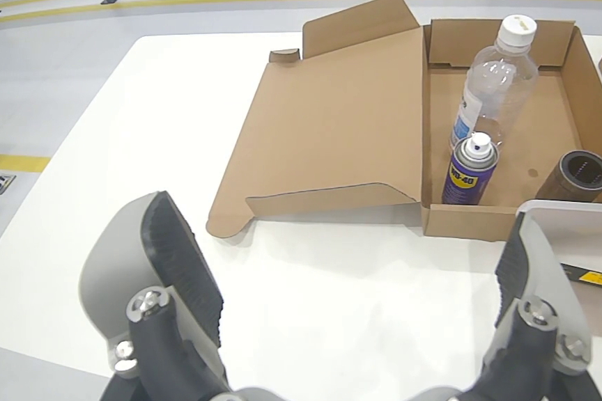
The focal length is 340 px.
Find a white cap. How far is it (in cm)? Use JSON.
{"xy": [518, 29], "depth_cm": 28.0}
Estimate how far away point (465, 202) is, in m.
0.371
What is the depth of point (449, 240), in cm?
38.3
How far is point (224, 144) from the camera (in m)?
0.498
